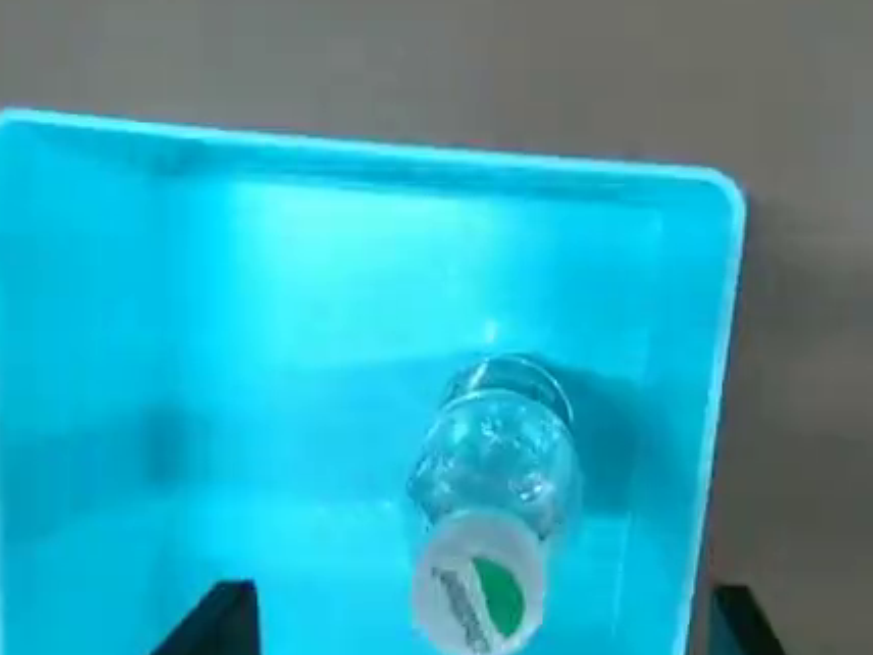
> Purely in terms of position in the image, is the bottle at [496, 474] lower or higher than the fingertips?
Higher
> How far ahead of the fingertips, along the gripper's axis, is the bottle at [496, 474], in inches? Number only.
3.0
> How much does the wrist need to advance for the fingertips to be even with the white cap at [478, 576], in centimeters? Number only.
2.3
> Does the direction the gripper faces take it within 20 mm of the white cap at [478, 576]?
Yep
